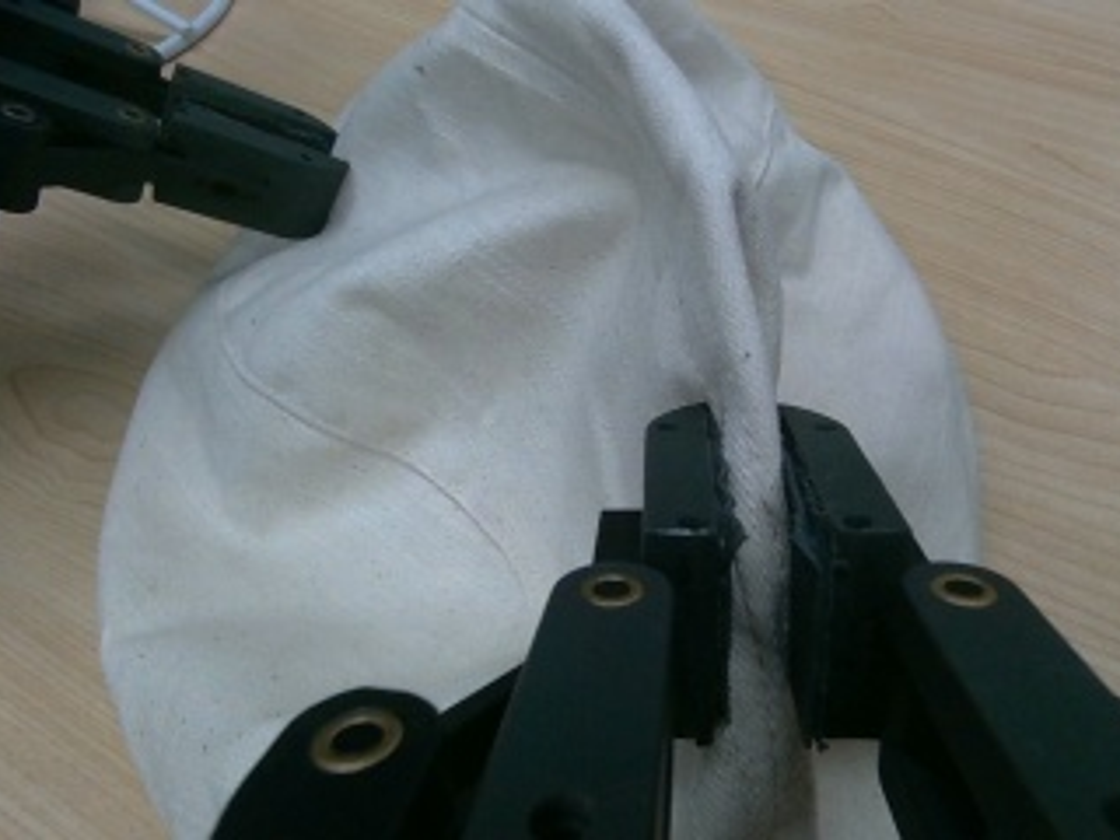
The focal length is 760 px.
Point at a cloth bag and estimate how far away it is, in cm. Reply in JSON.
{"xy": [596, 260], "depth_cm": 16.8}
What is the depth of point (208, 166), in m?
0.18
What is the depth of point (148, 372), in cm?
20.2
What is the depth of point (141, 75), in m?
0.18
